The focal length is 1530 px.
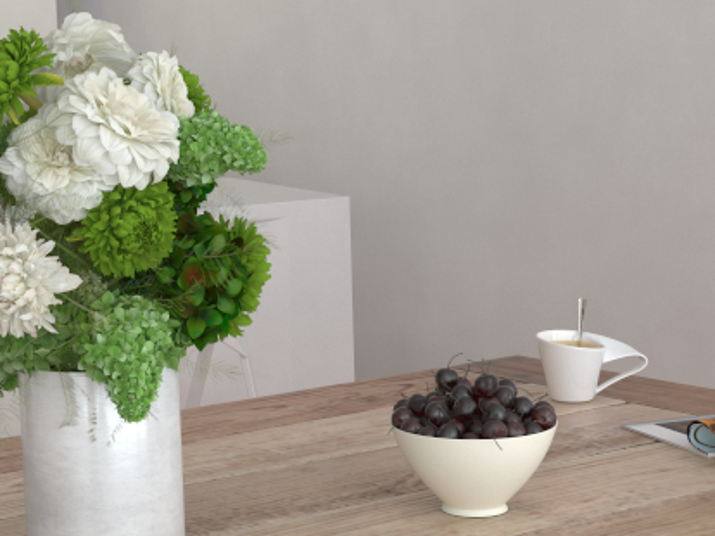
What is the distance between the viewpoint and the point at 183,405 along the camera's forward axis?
130 inches

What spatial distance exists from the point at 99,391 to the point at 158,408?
0.05 metres

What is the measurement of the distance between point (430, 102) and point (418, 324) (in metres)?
0.59

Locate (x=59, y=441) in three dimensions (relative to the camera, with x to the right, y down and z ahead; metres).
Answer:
(-0.23, 0.14, 1.18)

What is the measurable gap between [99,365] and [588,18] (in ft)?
8.59

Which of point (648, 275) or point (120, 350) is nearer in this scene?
point (120, 350)

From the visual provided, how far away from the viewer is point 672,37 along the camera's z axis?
11.1 feet

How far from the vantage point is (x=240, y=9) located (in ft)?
15.3

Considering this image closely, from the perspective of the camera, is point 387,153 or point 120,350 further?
point 387,153

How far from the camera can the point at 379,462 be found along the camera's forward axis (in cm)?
157

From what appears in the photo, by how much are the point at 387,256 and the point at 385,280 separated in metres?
0.07

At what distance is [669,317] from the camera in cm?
346

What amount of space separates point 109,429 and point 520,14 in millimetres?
2719

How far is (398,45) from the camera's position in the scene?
13.5ft

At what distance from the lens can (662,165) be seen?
3.43m

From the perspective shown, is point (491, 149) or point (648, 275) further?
point (491, 149)

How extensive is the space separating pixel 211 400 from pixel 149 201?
224 cm

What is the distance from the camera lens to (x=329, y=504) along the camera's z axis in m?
1.41

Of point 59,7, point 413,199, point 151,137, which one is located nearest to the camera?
point 151,137

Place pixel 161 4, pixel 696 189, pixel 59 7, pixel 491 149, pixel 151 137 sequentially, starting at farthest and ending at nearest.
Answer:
pixel 59 7 > pixel 161 4 > pixel 491 149 > pixel 696 189 > pixel 151 137

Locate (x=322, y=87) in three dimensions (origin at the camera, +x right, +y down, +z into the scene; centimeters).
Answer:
(-10, -51, 438)

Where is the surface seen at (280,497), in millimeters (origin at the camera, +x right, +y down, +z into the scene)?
(-72, 215, 1439)

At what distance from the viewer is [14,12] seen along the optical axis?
5.01m
